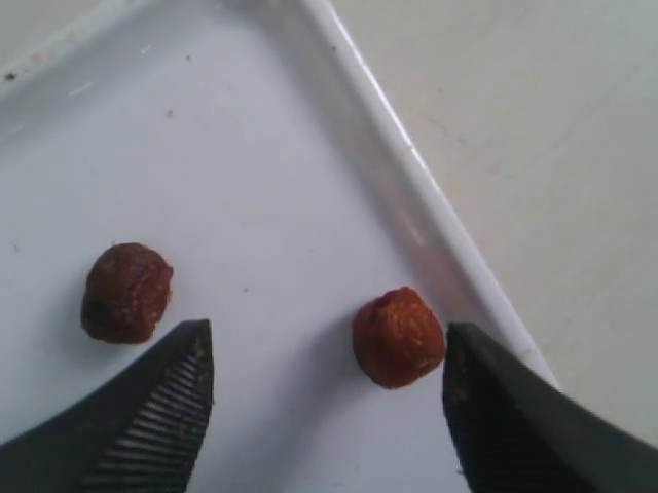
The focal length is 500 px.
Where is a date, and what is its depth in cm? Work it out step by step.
Position in the image: (398, 337)
Endpoints: (374, 299), (418, 378)
Apparent size = sqrt((418 - 374)^2 + (378 - 299)^2) = 90 px
Actual size ≈ 2.3 cm
Distance from the camera = focal length * actual size / apparent size = 500 * 2.3 / 90 = 12.8 cm
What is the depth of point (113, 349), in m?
0.150
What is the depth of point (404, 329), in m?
0.130
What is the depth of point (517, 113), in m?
0.148
